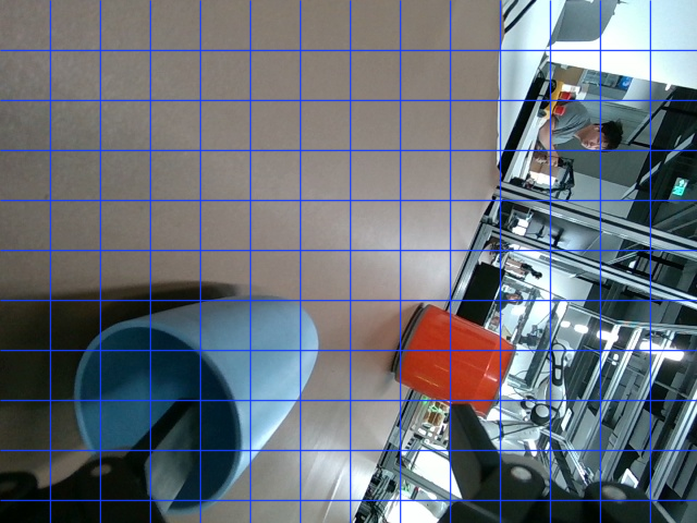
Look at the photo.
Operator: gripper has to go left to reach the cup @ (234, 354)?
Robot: Yes.
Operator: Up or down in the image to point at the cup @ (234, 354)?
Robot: Up, as the camera sees it.
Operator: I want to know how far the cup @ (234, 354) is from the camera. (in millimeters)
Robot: 165 mm or so.
